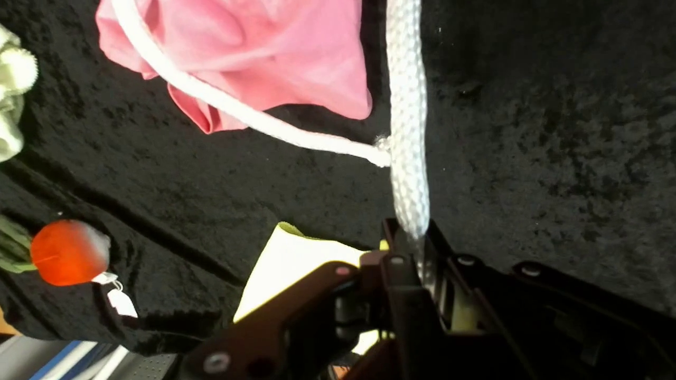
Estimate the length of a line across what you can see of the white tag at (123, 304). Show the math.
True size ≈ 5.3 cm
Edge pixels: (111, 290), (133, 317)
Size in the image = sqrt((133 - 111)^2 + (317 - 290)^2) = 35 px
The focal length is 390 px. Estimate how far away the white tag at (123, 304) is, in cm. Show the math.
Distance = focal length * true size / size in the image = 390 * 5.3 / 35 = 59.1 cm
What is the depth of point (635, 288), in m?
0.353
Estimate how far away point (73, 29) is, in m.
0.345
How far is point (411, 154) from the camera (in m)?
0.142
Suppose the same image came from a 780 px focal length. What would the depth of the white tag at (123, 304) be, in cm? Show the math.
Distance = focal length * true size / size in the image = 780 * 5.3 / 35 = 118.1 cm
